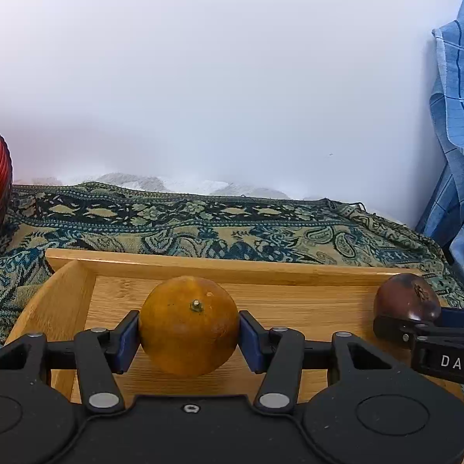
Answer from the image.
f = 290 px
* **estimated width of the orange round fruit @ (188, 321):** 4.6 centimetres
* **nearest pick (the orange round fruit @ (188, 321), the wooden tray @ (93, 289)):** the orange round fruit
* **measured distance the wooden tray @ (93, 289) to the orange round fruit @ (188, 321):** 11.5 centimetres
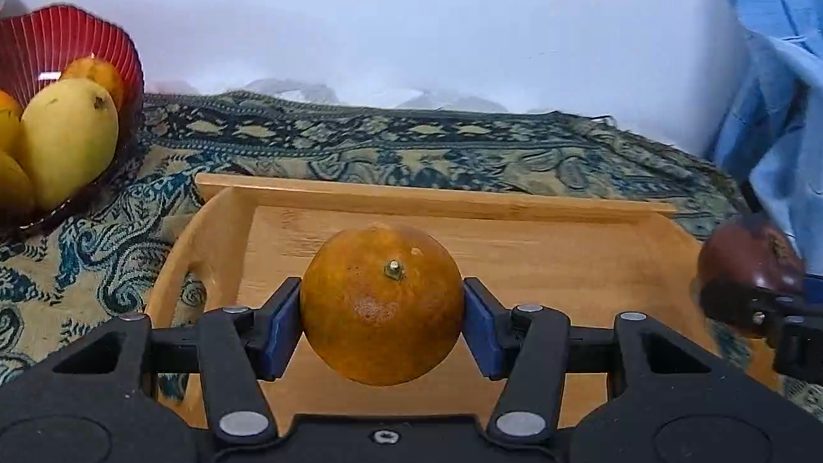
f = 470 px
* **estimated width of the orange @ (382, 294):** 4.6 centimetres
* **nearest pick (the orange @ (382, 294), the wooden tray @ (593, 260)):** the orange
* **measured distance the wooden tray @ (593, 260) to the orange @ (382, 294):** 24.1 centimetres
